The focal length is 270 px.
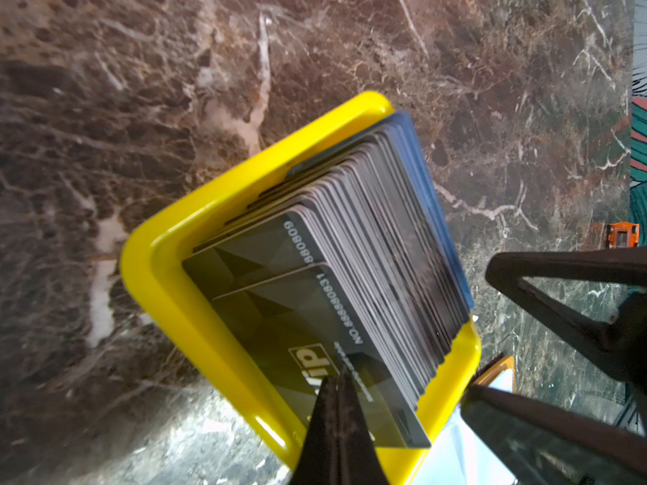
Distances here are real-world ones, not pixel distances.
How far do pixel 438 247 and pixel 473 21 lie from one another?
18.2 cm

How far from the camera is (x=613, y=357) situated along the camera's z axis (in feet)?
0.399

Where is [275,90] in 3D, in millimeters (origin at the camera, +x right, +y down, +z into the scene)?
(-21, -61, 117)

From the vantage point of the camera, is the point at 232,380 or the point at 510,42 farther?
the point at 510,42

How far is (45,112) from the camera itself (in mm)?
82

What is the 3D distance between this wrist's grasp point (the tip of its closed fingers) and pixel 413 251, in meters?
0.054

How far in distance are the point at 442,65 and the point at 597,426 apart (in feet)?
0.608

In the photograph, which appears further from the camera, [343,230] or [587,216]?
[587,216]

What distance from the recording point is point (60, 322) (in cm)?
8.7

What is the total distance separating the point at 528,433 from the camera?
74 mm

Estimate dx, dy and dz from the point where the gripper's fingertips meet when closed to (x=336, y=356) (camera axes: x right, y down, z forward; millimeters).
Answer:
(1, -12, -2)

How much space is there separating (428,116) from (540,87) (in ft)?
0.573

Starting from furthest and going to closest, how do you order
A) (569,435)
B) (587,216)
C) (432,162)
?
(587,216) > (432,162) > (569,435)

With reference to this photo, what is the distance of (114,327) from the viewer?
0.309 ft

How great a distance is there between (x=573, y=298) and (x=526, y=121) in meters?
0.215

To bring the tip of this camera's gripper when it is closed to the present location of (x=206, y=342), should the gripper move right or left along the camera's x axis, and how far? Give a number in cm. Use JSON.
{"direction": "left", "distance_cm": 3.3}

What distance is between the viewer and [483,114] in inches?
7.84

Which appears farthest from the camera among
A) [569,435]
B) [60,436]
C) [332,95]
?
[332,95]

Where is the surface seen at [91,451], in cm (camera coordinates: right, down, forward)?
(-7.5, 6.3, 9.3)

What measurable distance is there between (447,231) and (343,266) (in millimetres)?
52

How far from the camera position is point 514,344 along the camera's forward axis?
24.1cm

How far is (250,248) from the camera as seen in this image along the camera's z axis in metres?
0.084

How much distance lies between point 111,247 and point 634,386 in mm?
222

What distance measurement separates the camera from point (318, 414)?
76mm

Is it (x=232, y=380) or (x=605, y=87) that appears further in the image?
(x=605, y=87)

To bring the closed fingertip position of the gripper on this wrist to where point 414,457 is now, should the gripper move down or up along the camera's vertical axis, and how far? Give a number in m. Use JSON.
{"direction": "down", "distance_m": 0.038}

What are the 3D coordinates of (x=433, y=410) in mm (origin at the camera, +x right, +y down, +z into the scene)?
(51, 72, 125)
